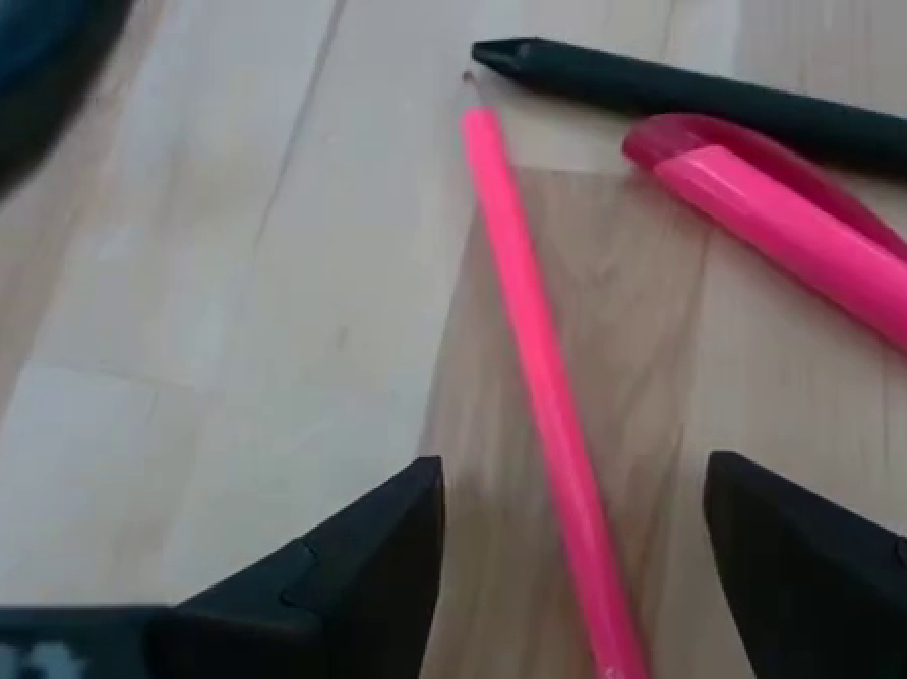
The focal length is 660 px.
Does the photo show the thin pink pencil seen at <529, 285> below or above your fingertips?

Above.

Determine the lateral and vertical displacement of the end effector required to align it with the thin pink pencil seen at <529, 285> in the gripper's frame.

Left 0.009 m; up 0.029 m.

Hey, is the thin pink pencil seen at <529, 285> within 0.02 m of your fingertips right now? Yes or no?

No.

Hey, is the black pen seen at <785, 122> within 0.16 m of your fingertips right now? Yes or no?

Yes.

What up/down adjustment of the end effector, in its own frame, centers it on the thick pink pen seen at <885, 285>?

Up 0.032 m.

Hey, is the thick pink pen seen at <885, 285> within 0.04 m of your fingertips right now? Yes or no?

No.

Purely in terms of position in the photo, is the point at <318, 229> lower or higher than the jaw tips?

Higher.

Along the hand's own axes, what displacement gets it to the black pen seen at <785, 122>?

Right 0.038 m; up 0.057 m; forward 0.032 m.

